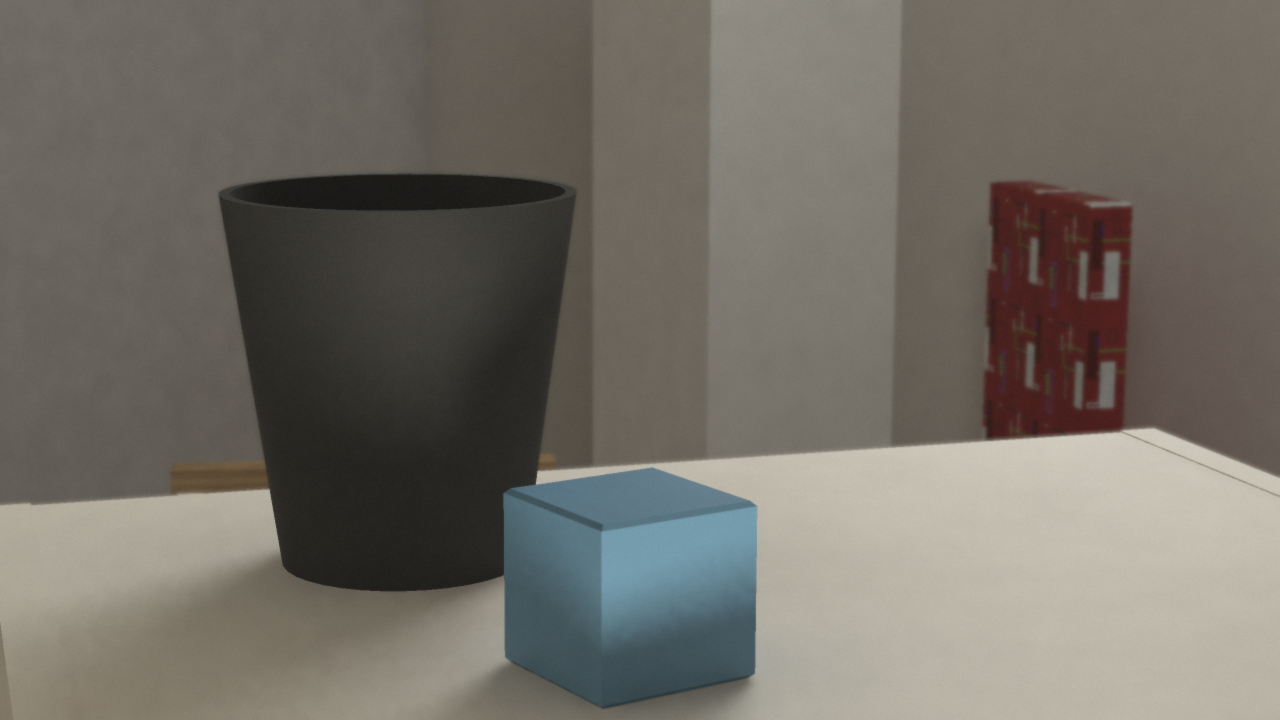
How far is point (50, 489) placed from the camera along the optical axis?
13.240 feet

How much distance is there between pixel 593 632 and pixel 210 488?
206.1cm

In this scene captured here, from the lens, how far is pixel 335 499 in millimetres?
571

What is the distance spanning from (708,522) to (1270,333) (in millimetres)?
3315

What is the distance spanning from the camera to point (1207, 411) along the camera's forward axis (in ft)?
12.279

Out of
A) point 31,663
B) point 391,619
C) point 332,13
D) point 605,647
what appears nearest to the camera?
point 605,647

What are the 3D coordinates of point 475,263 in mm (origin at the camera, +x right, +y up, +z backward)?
(-40, 23, -555)

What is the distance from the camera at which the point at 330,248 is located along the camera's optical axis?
549 millimetres

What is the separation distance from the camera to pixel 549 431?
15.128 ft

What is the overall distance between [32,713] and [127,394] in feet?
12.315

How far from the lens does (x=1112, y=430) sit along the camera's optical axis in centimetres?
345.6

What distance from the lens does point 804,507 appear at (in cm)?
66.3

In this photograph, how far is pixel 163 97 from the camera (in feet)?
13.581

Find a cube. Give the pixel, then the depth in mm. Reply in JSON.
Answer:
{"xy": [630, 585], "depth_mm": 486}

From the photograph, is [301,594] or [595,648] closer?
[595,648]

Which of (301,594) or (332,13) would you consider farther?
(332,13)

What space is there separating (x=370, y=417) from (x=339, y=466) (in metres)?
0.016

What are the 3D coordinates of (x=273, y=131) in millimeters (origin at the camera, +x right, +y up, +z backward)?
(-697, 434, -4364)
